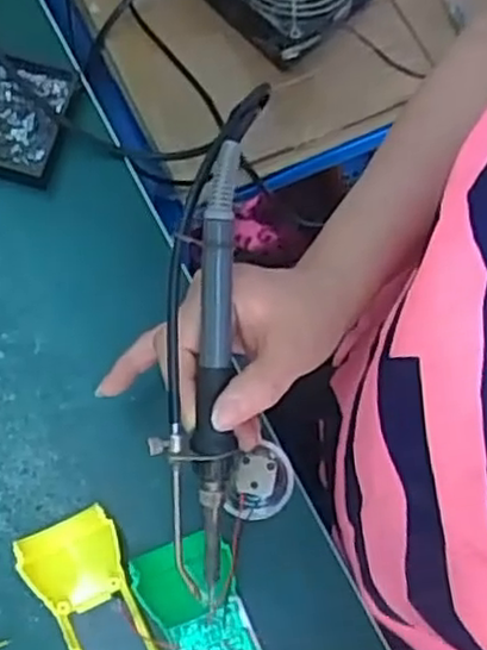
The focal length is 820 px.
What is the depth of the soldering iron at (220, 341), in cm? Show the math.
Edges: (256, 87), (207, 602)
True size parallel to the image plane ≈ 23.1 cm
Size in the image = √((256 - 207)² + (602 - 87)²) = 517 px
Distance = focal length × true size / size in the image = 820 × 23.1 / 517 = 36.6 cm
